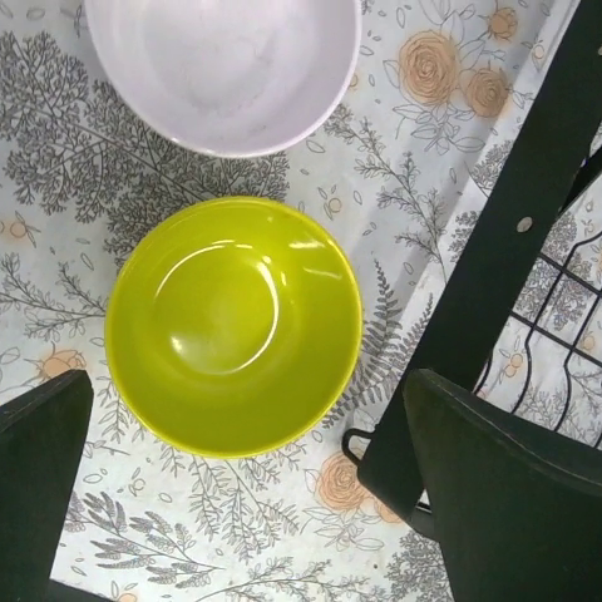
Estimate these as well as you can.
Along the tool axis, the white bowl at pixel x=228, y=69 sits beyond the tool tip by 0.173 m.
Measured from the fingertips, the yellow-green bowl at pixel x=232, y=319 is 0.125 m away.
The side offset from the fingertips to the white bowl at pixel x=228, y=69 works out to 0.013 m left.
